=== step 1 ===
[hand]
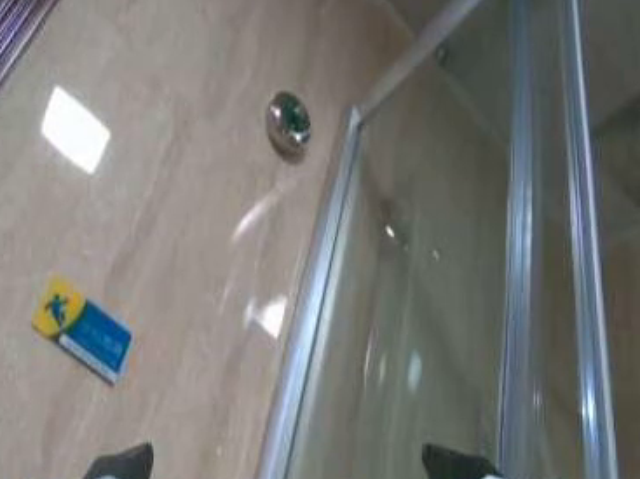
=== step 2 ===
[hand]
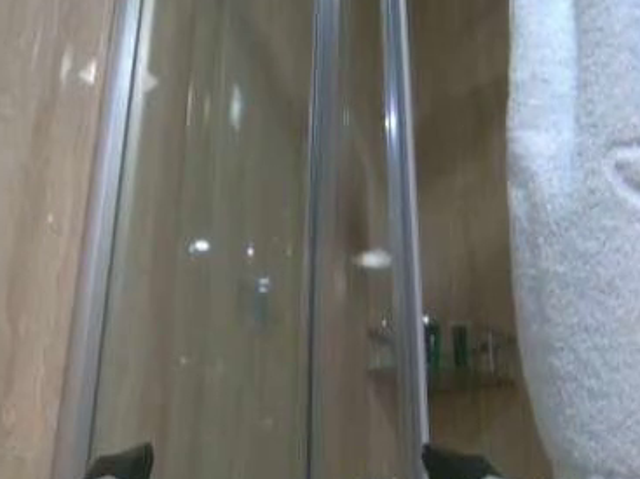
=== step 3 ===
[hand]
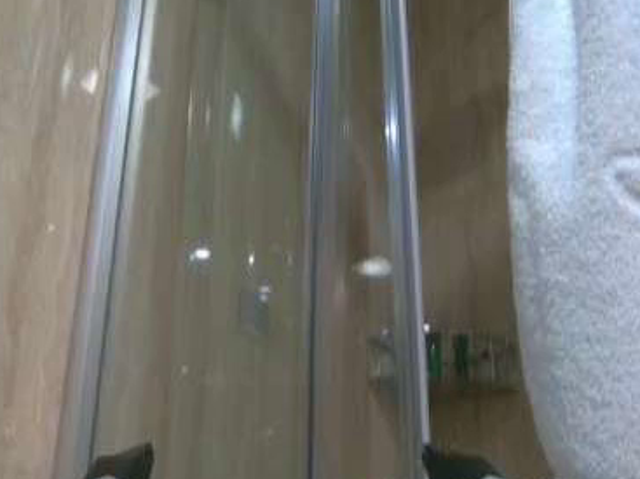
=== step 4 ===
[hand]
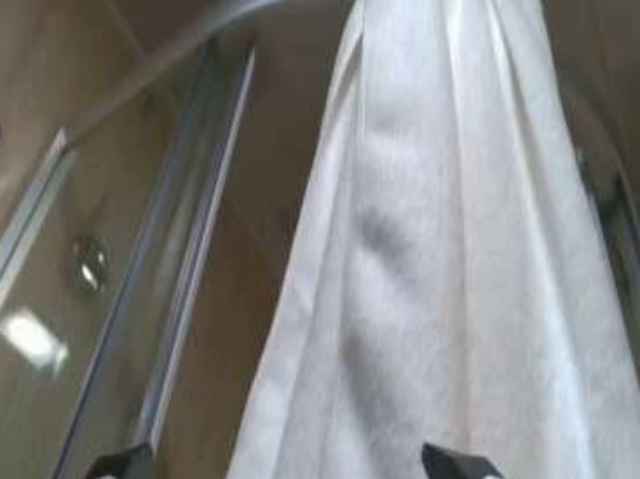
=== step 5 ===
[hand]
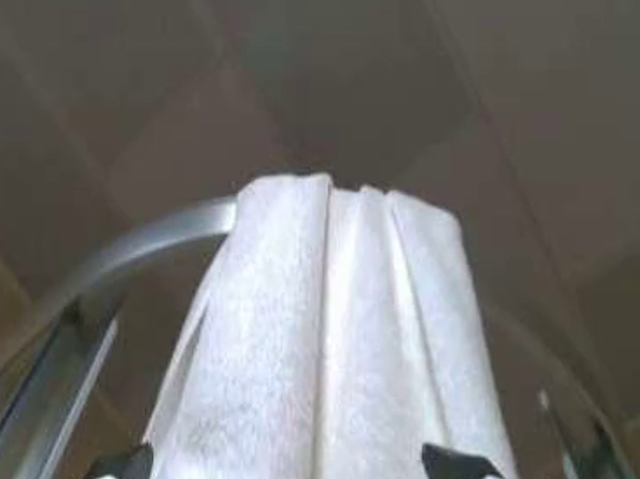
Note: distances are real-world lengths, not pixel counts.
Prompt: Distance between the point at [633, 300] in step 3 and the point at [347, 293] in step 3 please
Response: 19.8 cm

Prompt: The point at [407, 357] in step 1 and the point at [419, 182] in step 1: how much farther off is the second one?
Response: 19.7 cm

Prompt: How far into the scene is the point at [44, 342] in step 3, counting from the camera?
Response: 66.8 cm

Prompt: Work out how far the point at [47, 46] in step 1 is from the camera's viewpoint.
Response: 81.1 cm

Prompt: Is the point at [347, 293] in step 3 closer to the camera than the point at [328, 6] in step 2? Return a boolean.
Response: True

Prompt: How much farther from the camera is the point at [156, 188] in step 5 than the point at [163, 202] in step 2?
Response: 26.2 cm

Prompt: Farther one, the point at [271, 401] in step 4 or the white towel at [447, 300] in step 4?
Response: The point at [271, 401] in step 4

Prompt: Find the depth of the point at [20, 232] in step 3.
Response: 67.4 cm

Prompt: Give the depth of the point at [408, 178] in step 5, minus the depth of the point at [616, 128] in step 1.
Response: -15.3 cm

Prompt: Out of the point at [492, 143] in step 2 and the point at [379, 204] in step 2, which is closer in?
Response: The point at [379, 204] in step 2

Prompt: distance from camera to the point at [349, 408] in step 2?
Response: 42.8 cm

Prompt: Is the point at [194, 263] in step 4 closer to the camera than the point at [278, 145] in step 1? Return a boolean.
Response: True

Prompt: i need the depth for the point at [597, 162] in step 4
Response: 92.5 cm

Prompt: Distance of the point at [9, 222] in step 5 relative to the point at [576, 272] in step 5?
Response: 105.0 cm

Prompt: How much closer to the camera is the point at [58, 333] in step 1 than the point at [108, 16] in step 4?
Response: 55.8 cm

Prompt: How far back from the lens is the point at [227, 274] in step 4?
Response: 141.3 cm

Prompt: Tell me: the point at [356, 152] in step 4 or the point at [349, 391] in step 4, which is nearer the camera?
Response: The point at [349, 391] in step 4

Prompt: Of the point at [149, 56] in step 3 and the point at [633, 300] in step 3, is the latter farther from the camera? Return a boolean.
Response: False

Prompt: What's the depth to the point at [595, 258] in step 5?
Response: 103.3 cm

